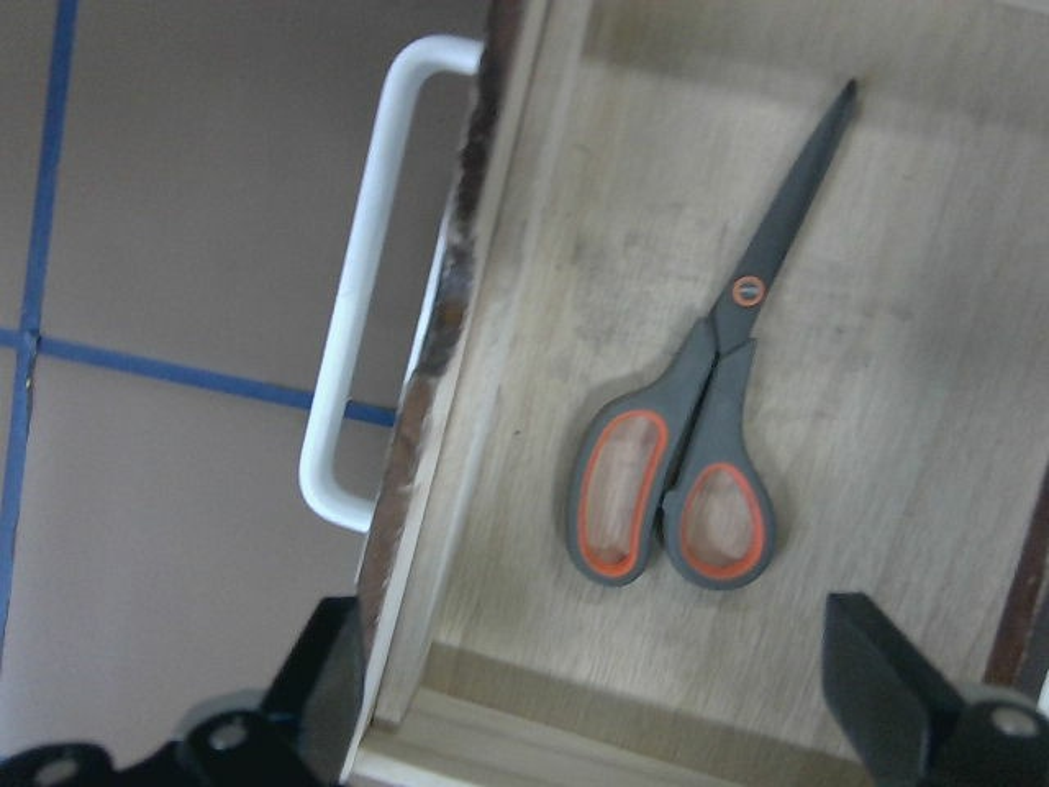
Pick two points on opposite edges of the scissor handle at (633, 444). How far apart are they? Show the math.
True span ~ 3.3 cm
Endpoints: (586, 429), (673, 458)
Span in pixels = sqrt((673 - 586)**2 + (458 - 429)**2) = 92 px
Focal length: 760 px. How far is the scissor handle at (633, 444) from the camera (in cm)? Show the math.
Distance from the camera = focal length * true span / span in pixels = 760 * 3.3 / 92 = 27.3 cm
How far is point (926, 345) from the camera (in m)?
0.274
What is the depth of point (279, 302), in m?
0.400
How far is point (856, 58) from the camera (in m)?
0.270
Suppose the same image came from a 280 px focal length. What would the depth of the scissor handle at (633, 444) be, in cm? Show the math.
Distance from the camera = focal length * true span / span in pixels = 280 * 3.3 / 92 = 10.0 cm
